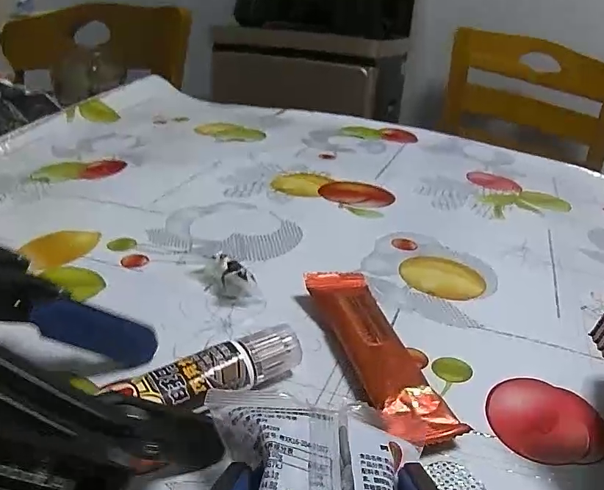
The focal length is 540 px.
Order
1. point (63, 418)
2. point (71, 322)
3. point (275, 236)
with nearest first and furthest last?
point (63, 418) < point (71, 322) < point (275, 236)

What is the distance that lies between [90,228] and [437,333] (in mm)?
244

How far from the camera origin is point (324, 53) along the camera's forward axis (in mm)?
1197

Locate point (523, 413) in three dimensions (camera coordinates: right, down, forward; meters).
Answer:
(0.098, 0.072, 0.219)

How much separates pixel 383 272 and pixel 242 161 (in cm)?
22.9

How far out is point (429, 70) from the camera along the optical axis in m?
1.430

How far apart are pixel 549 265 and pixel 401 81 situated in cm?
116.9

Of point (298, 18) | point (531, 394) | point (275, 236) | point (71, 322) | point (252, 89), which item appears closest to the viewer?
point (71, 322)

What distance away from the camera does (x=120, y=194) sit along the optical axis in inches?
16.65

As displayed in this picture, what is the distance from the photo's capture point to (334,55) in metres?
1.190

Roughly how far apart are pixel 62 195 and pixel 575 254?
0.409 m

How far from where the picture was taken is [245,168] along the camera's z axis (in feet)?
1.601

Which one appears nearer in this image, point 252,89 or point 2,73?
point 2,73

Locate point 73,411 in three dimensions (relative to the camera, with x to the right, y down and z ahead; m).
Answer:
(-0.058, 0.039, 0.124)

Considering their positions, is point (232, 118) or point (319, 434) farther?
point (232, 118)

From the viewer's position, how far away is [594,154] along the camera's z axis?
3.833 ft

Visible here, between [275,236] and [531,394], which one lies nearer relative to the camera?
[531,394]

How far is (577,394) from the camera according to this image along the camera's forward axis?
0.233 meters

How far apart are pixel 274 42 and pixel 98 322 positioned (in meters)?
1.127

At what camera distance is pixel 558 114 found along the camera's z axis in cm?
119.6

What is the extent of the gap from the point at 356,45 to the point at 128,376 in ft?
3.533

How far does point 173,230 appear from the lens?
0.366m

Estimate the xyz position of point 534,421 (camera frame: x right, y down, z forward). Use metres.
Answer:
(0.101, 0.074, 0.214)
